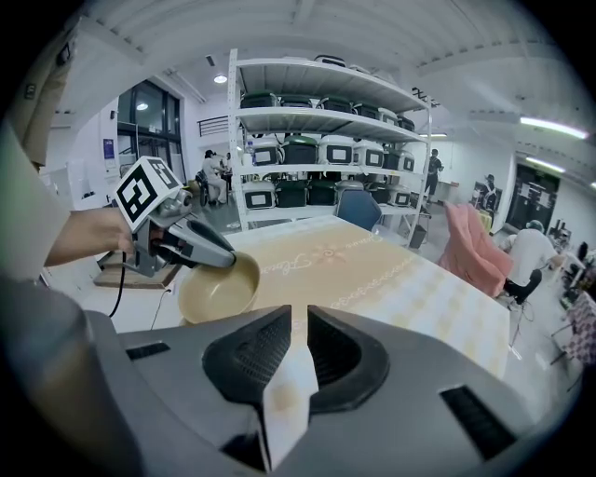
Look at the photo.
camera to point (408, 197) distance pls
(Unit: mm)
About 1491 mm.
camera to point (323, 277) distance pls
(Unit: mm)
About 326 mm.
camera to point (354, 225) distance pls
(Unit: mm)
About 603 mm.
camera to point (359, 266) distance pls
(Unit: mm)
About 352 mm.
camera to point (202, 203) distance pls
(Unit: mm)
About 3127 mm.
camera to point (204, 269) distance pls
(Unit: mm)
About 193 mm.
